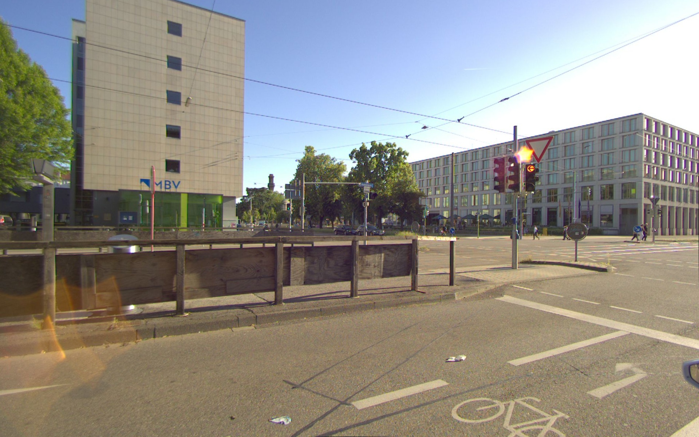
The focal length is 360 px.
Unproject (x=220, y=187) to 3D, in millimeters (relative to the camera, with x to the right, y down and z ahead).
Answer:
(-13947, -3423, 38056)

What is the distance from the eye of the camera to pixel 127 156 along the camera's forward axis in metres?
33.8

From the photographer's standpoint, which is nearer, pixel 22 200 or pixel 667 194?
pixel 22 200

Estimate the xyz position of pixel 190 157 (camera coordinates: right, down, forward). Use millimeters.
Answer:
(-16514, -6186, 36546)

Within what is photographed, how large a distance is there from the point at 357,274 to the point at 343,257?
1.41 ft

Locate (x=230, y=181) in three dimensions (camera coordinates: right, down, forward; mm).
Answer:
(-13092, -4146, 38564)

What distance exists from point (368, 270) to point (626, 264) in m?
11.1

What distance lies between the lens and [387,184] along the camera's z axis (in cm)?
6083

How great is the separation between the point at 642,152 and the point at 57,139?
303 feet

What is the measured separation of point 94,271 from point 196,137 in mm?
35763

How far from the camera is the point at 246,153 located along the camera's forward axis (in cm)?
3753

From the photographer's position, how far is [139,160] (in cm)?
3431

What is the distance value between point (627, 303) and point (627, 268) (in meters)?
6.15

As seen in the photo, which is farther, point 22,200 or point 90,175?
point 22,200

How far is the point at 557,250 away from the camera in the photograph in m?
19.5

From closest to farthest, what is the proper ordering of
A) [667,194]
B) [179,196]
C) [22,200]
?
1. [179,196]
2. [22,200]
3. [667,194]

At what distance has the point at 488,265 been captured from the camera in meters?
11.6

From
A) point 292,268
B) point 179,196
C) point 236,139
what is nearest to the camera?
point 292,268

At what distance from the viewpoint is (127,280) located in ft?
15.5

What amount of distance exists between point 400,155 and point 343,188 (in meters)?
12.8

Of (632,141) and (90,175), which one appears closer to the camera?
(90,175)

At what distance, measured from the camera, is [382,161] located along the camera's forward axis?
2644 inches

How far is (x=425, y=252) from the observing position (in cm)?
1721
